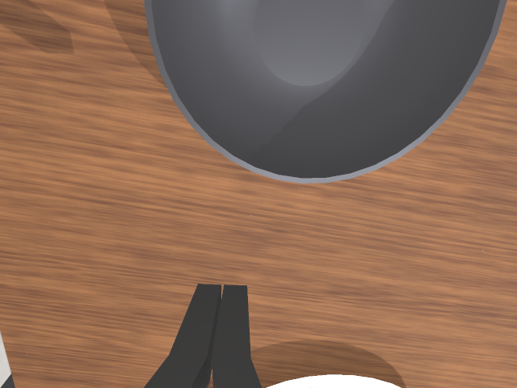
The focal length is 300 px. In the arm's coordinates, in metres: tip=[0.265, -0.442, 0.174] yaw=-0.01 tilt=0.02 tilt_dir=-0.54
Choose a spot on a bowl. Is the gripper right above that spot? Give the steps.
Bowl: pixel (319, 76)
Going straight down, the gripper lands at: (240, 170)
Gap right in the image ≈ 0.045 m
Gap up in the image ≈ 0.060 m
Image right, in the arm's axes = (cos(yaw), sin(yaw)) = (cos(-0.01), sin(-0.01)) = (1.000, -0.010)
Image up, in the arm's axes = (-sin(yaw), cos(yaw)) = (0.010, 1.000)
Move = gap right · image right + gap up · image up = 0.045 · (1.000, -0.010) + 0.060 · (0.010, 1.000) = (0.046, 0.060) m
New position = tip + move = (0.265, -0.442) + (0.046, 0.060) = (0.311, -0.382) m
Distance to move = √(0.046² + 0.060²) = 0.076 m
Lined up (within 0.02 m)? 0.076 ≥ 0.02, so no
